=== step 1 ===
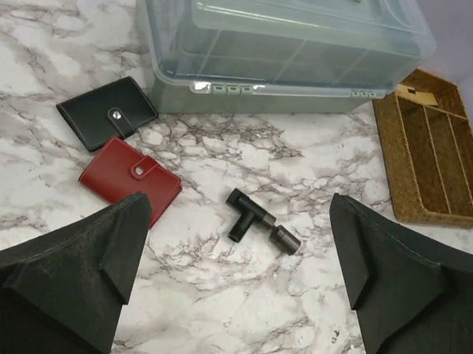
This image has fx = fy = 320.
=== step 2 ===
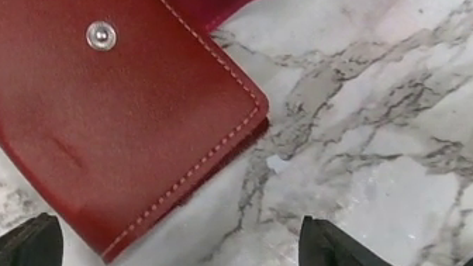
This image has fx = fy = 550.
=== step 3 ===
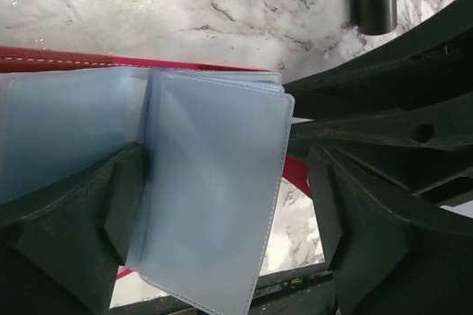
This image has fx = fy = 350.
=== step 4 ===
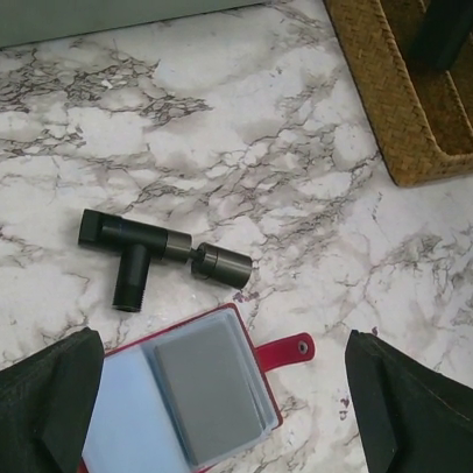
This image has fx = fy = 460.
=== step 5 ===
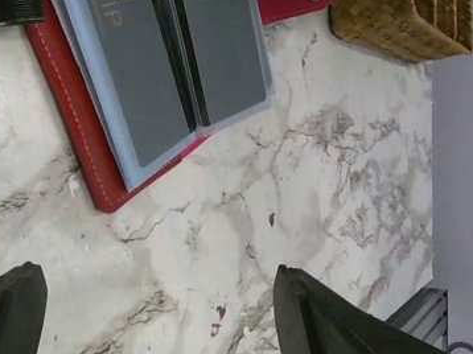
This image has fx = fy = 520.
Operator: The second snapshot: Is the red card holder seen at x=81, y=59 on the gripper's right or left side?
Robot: Left
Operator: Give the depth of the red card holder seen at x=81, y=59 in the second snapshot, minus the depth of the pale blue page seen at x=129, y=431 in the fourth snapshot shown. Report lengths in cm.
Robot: -12 centimeters
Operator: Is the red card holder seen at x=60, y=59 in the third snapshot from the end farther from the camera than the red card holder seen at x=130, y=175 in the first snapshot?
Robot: No
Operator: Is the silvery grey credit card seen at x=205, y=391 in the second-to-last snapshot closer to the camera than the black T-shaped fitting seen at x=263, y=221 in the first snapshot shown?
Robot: Yes
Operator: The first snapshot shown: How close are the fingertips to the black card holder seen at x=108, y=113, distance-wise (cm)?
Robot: About 33 centimeters
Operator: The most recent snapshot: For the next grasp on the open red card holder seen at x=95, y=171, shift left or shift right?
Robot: Left
